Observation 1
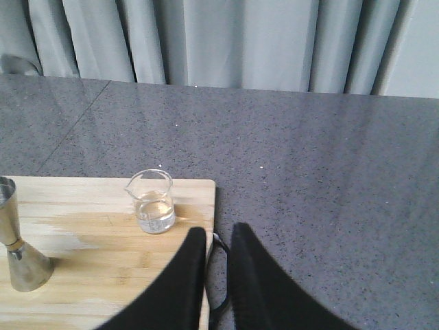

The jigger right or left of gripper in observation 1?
left
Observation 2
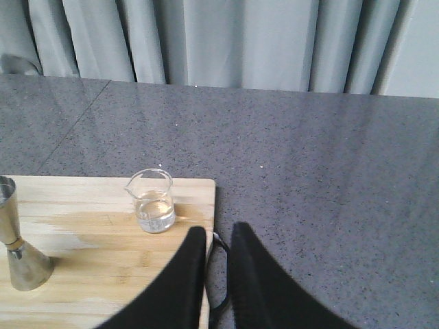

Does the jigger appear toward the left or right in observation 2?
left
